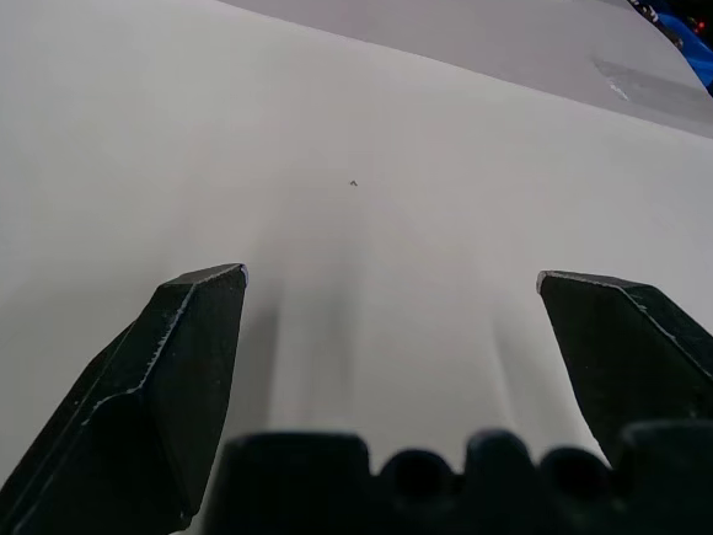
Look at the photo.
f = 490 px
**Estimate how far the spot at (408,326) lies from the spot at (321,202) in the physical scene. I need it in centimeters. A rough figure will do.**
5 centimeters

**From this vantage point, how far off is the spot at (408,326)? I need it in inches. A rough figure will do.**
6 inches

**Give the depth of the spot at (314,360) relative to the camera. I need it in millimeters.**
128 millimeters

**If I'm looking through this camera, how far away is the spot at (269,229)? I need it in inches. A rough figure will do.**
6 inches

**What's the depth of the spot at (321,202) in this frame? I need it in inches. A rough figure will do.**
7 inches

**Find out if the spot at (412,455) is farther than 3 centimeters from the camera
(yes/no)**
Yes

